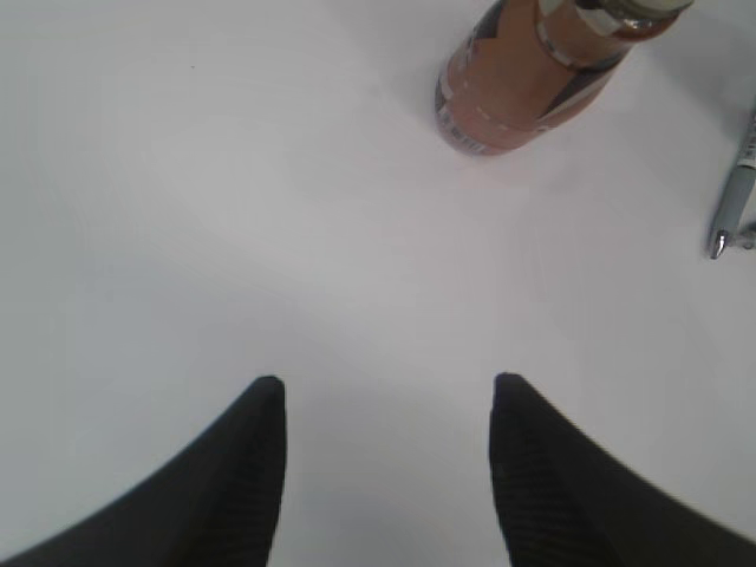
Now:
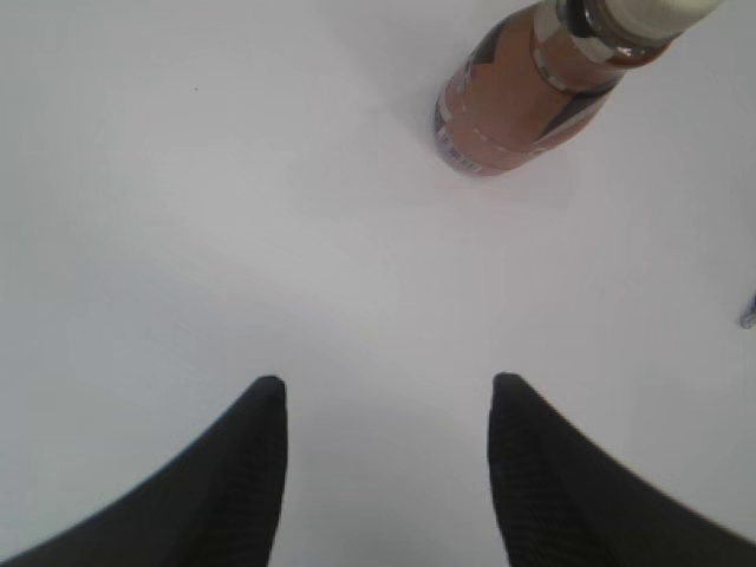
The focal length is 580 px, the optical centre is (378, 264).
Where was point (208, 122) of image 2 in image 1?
[205, 100]
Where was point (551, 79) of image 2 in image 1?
[555, 54]
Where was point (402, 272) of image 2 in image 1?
[402, 253]
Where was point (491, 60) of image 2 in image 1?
[494, 35]
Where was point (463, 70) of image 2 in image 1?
[465, 46]
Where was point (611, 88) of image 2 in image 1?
[617, 62]
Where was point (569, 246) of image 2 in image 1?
[572, 227]
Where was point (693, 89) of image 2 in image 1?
[699, 67]
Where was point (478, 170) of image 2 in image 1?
[480, 150]
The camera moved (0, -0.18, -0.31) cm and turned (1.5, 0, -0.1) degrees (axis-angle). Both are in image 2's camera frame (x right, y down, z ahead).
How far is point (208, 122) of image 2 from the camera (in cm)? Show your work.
In image 1: (205, 100)
Lens distortion: small
Without the rotation = (205, 100) rotated by (-1.5, 0, 0.1) degrees = (206, 116)
Parallax in y = 116 − 122 = -6 px, too small to triangulate
Depth by eye ≈ 28.5 cm
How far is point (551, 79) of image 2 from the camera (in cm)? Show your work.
In image 1: (555, 54)
Lens distortion: small
Without the rotation = (555, 54) rotated by (-1.5, 0, 0.1) degrees = (554, 71)
Parallax in y = 71 − 79 = -8 px, too small to triangulate
Depth by eye ≈ 20.4 cm
